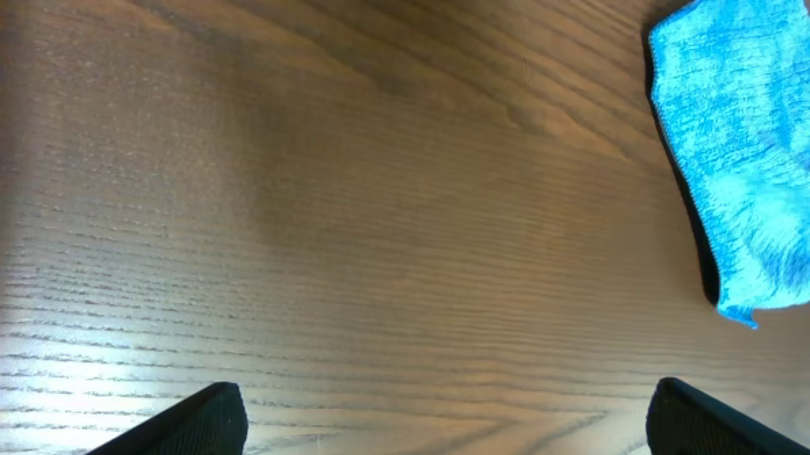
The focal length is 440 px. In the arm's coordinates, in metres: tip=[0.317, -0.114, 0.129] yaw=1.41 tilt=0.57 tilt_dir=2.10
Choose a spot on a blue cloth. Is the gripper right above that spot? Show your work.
Blue cloth: at (756, 107)
Where the gripper would land: (311, 285)
Gap right in the image: about 0.330 m
Gap up in the image: about 0.117 m
Image right, in the arm's axes = (cos(yaw), sin(yaw)) = (cos(1.41), sin(1.41)) = (0.160, 0.987)
Image up, in the arm's axes = (-sin(yaw), cos(yaw)) = (-0.987, 0.160)
Move = gap right * image right + gap up * image up = 0.330 * (0.160, 0.987) + 0.117 * (-0.987, 0.160) = (-0.063, 0.344) m
Goal = tip + move = (0.317, -0.114) + (-0.063, 0.344) = (0.254, 0.230) m
Length of the move = sqrt((-0.063)^2 + 0.344^2) = 0.350 m
Lined up (within 0.02 m)? 0.350 >= 0.02, so no
